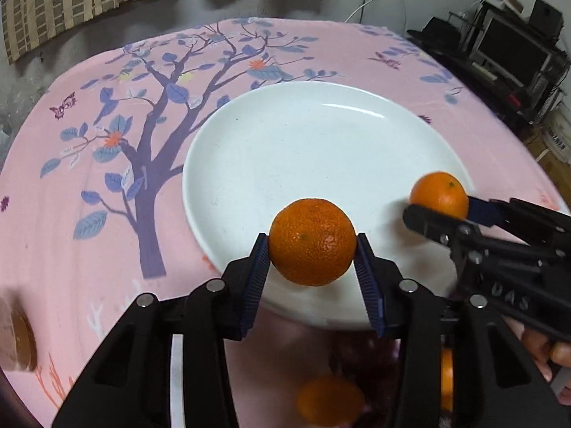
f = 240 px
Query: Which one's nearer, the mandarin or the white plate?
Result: The mandarin.
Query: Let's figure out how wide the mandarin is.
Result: 4.2cm.
